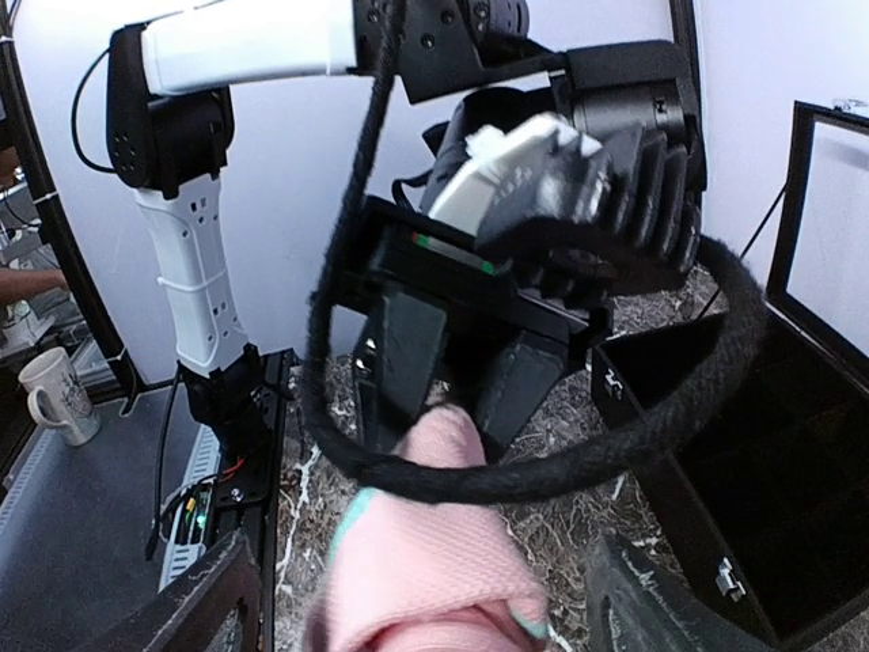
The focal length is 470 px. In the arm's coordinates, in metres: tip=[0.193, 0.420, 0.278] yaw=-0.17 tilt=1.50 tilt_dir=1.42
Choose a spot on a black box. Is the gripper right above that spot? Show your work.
Black box: pixel (762, 503)
Going straight down, the gripper lands at: (423, 563)
Gap right in the picture ≈ 0.237 m
Gap up in the picture ≈ 0.126 m
Picture right, in the arm's axes = (cos(yaw), sin(yaw)) = (cos(-0.17), sin(-0.17)) = (0.986, -0.169)
Picture up, in the arm's axes = (-sin(yaw), cos(yaw)) = (0.169, 0.986)
Move = gap right * picture right + gap up * picture up = 0.237 * (0.986, -0.169) + 0.126 * (0.169, 0.986) = (0.255, 0.084) m
Goal = tip + move = (0.193, 0.420) + (0.255, 0.084) = (0.448, 0.504) m
Distance to move = sqrt(0.255^2 + 0.084^2) = 0.268 m
Lined up (within 0.02 m)? 0.268 >= 0.02, so no
